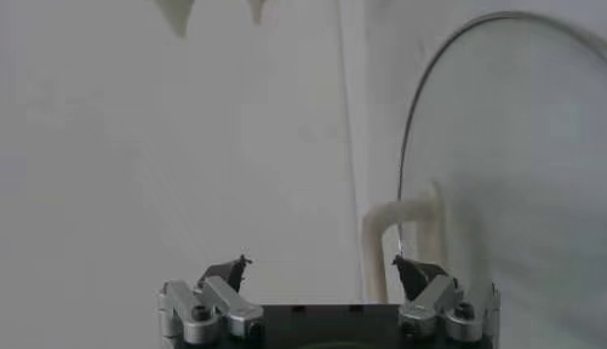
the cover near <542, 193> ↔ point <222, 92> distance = 19 inches
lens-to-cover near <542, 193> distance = 8 inches
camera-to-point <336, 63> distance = 25 inches
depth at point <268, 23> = 25 inches
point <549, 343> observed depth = 8 inches
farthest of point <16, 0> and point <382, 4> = point <16, 0>
